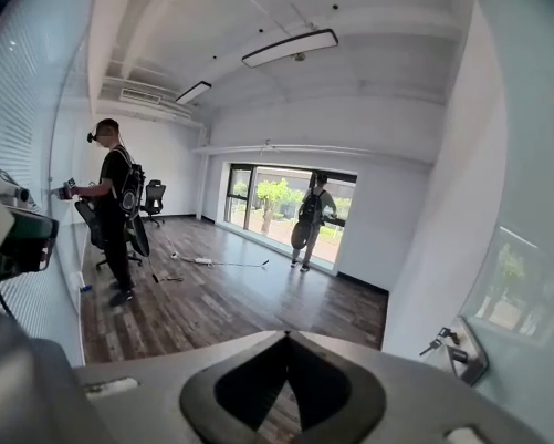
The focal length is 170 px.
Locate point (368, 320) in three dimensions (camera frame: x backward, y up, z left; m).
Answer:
(-1.625, -1.160, -1.104)

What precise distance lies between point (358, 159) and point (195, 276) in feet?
9.95

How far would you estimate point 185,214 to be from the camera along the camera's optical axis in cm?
495.6

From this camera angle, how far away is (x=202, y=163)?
15.905 feet

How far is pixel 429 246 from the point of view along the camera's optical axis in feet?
3.47

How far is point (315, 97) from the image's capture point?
280.2 cm

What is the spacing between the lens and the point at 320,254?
3168mm

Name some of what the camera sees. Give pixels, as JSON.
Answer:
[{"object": "handle", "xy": [461, 355]}]

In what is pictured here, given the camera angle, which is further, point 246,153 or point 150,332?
point 246,153

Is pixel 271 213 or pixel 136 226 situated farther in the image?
pixel 271 213

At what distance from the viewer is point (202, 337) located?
3.795 ft

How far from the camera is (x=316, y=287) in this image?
2.29 metres

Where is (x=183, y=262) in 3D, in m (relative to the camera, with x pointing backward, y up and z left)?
(-2.328, -0.583, 1.434)

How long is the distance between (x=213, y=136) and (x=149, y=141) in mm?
1786

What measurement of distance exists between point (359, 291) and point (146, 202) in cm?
479.6

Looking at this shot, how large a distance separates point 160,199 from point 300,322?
406.0 centimetres

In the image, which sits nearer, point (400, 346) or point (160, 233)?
point (400, 346)

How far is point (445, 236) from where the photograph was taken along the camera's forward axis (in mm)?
770
